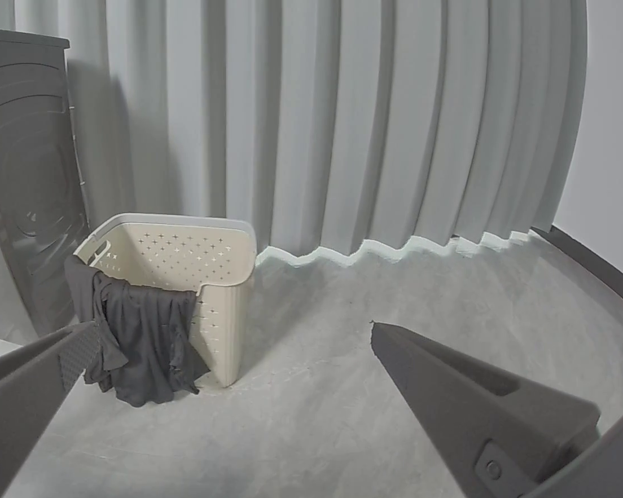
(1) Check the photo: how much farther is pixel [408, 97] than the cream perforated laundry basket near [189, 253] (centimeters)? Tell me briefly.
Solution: It's 24.3 centimeters deeper.
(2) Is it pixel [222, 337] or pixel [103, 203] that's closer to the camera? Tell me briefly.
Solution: Pixel [222, 337] sits closer.
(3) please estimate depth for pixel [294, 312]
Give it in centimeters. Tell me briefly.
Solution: Approximately 97.1 centimeters.
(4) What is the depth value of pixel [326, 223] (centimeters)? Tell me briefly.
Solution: 119.9 centimeters or so.
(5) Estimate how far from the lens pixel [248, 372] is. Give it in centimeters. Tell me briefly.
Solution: I'd estimate 75.2 centimeters.
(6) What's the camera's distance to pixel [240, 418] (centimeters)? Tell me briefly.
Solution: Pixel [240, 418] sits about 64.1 centimeters away.
